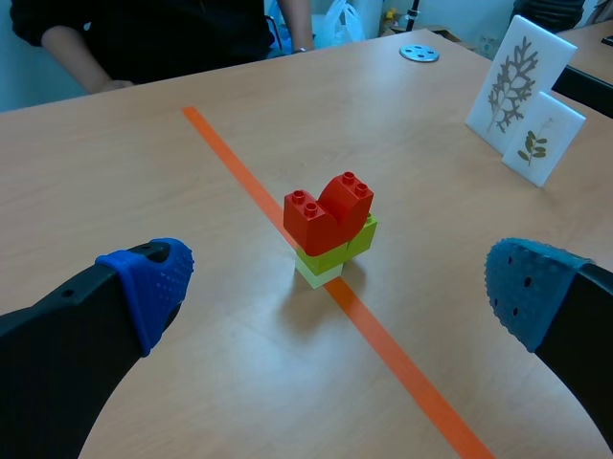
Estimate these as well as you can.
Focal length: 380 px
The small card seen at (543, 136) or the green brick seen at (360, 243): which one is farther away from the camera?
The small card.

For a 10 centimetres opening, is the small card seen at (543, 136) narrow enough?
Yes.

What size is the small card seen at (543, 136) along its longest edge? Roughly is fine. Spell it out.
Nine centimetres.

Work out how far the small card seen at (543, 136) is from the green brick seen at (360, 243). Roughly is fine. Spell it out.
Twenty-eight centimetres.

